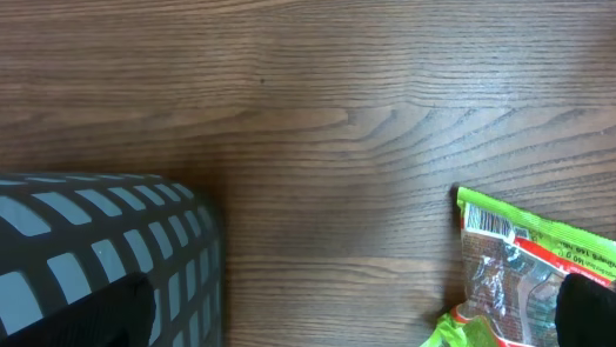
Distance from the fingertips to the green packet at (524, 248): twenty-two centimetres.
